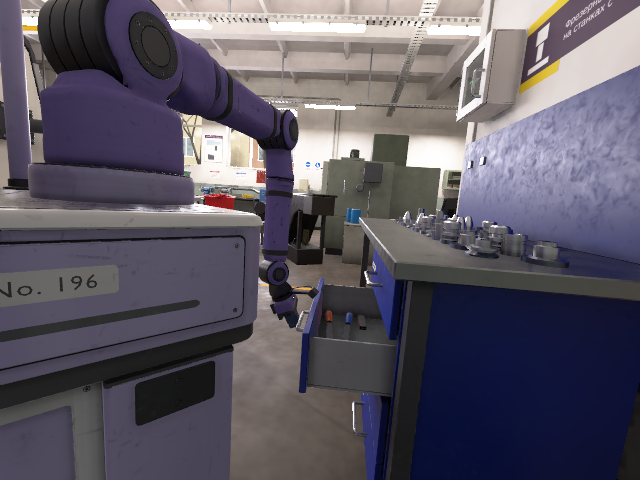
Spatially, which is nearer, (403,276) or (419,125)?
(403,276)

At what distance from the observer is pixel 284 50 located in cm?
673.3

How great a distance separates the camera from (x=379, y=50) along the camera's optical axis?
6.665 meters

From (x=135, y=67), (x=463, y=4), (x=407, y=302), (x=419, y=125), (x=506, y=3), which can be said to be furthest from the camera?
(x=419, y=125)

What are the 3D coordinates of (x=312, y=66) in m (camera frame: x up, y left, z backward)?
(4.219, 0.182, -7.026)

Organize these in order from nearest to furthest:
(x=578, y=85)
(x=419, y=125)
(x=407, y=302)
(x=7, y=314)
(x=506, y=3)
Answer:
(x=7, y=314) < (x=407, y=302) < (x=578, y=85) < (x=506, y=3) < (x=419, y=125)

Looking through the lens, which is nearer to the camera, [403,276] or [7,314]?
[7,314]

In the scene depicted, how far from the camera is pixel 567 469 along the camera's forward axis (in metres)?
0.649

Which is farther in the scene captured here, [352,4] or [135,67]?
[352,4]

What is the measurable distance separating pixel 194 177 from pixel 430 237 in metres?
9.569

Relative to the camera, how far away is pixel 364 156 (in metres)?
8.689

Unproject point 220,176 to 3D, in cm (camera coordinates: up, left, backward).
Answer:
(201.2, 315.3, -915.4)

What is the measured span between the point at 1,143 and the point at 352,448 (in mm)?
2185

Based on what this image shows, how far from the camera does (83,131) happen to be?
32.8 centimetres

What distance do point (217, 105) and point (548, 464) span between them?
103.8 centimetres

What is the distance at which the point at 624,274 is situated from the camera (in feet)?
1.774

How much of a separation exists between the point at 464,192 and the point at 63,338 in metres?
1.847

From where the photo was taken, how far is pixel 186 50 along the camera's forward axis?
43.9cm

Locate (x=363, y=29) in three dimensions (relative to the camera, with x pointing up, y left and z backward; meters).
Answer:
(2.619, -0.541, -3.594)

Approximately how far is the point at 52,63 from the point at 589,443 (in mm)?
1173

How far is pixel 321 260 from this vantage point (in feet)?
14.224

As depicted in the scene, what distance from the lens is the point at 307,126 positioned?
28.599ft

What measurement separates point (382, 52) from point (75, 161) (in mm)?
7907
